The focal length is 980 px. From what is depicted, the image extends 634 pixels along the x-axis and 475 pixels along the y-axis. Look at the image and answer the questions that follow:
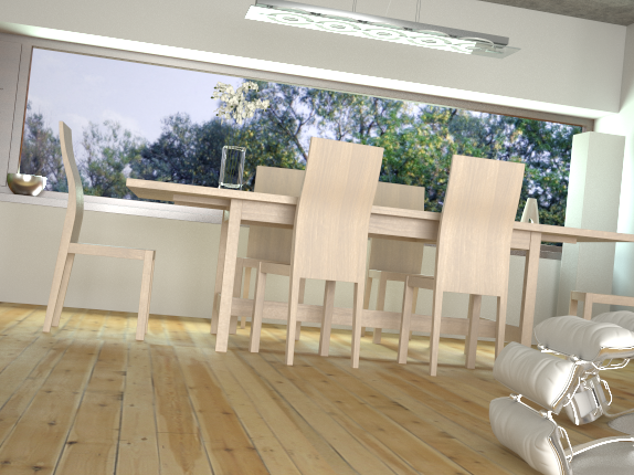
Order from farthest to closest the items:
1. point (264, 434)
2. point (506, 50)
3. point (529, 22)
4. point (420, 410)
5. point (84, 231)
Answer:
point (529, 22) → point (84, 231) → point (506, 50) → point (420, 410) → point (264, 434)

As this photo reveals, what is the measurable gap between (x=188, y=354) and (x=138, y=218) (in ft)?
7.66

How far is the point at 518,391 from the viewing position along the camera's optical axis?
8.57 feet

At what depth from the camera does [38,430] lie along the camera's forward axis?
2466 mm

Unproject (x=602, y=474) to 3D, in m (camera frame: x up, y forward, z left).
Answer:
(-0.60, 2.42, -0.72)

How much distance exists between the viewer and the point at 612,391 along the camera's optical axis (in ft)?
14.7

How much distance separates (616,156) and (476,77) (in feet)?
3.77

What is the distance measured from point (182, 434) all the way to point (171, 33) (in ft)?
14.8

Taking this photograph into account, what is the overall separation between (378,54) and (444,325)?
94.8 inches

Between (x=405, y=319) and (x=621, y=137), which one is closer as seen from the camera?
(x=405, y=319)

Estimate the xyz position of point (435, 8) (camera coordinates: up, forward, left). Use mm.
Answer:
(1642, 6957, -851)

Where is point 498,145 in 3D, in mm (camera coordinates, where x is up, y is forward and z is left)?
(714, 7496, -1407)

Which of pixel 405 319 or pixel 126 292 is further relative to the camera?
pixel 126 292

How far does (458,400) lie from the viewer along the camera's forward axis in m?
3.69

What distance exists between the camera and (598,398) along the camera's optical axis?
345 cm

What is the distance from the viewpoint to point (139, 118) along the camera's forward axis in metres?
7.01

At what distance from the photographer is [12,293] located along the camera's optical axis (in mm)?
6446

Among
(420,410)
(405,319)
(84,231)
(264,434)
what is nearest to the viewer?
(264,434)

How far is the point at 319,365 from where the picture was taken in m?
4.47

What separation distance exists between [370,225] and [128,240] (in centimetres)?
237

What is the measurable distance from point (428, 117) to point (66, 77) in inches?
103

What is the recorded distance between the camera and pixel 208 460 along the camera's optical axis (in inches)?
90.1

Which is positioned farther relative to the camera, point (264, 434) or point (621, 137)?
point (621, 137)
